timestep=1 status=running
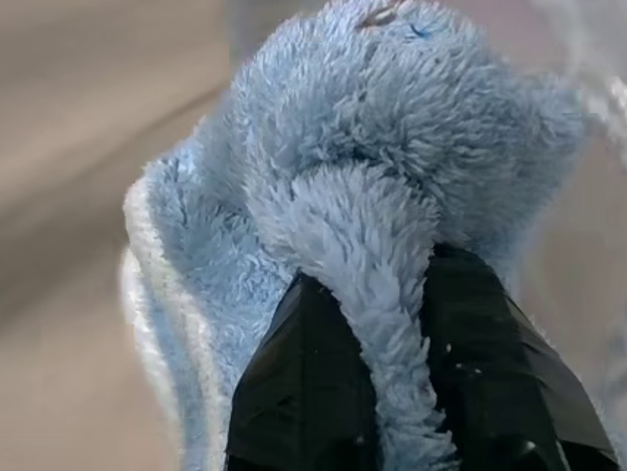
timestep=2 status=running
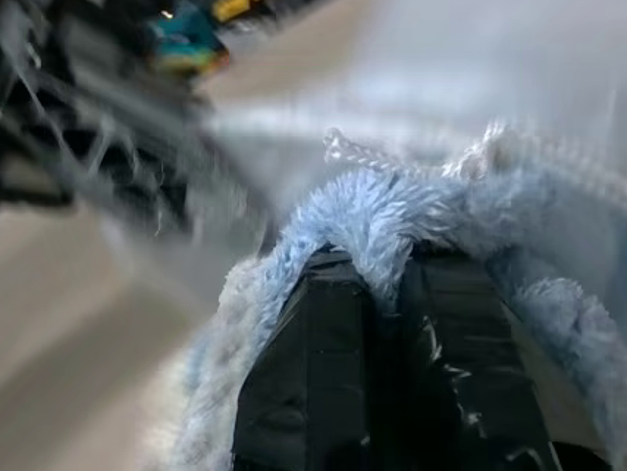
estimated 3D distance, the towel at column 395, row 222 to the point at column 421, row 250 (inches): 0.2
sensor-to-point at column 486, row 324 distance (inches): 2.5
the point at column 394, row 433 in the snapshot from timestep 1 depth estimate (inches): 2.4
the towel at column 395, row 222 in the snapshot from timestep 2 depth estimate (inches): 3.1
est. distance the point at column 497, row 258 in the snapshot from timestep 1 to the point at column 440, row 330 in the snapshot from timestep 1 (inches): 1.1
